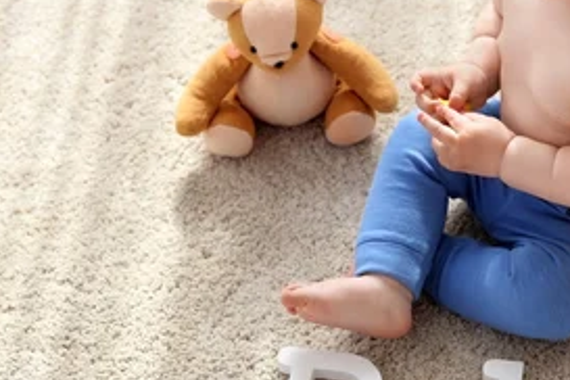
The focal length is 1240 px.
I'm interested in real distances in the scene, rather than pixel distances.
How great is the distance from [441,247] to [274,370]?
0.63ft

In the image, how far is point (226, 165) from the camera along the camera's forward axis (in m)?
1.30

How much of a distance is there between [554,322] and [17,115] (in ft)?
2.04

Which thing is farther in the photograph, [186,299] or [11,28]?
[11,28]

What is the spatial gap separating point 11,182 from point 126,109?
0.14m

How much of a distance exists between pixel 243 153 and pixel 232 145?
2cm

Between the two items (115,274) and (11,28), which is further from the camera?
(11,28)

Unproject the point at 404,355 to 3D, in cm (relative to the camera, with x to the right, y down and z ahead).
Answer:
(11, 15, 114)

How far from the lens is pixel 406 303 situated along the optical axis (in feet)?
3.69

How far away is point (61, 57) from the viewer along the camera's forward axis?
1.41 meters

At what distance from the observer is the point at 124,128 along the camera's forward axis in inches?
52.8

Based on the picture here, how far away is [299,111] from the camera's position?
4.21 ft

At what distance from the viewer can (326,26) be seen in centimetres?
137

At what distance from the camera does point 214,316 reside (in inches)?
46.8

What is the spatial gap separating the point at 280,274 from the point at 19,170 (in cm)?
31

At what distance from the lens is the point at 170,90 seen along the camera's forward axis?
1.37m

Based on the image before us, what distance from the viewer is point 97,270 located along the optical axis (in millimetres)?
1230

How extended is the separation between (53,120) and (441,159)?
470mm

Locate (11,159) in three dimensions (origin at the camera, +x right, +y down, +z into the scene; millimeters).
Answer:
(-283, -32, 1327)

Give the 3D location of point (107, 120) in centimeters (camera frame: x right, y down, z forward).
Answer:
(-19, -7, 135)
